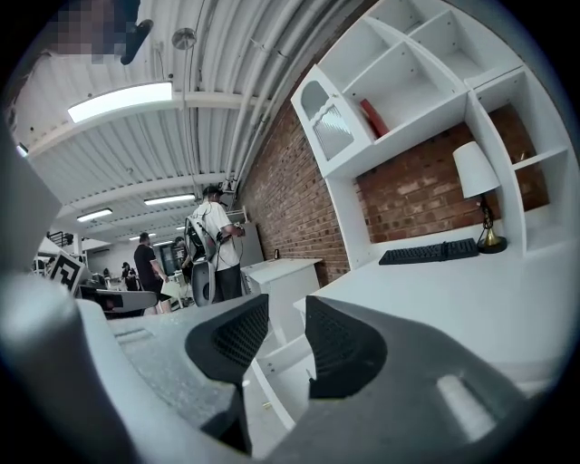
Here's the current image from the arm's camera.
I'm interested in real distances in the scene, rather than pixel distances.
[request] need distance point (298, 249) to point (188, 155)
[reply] 246.3 centimetres
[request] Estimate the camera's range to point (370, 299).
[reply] 35.3 centimetres
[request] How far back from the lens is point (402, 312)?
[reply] 24.2 centimetres
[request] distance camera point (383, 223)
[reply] 73.5 centimetres
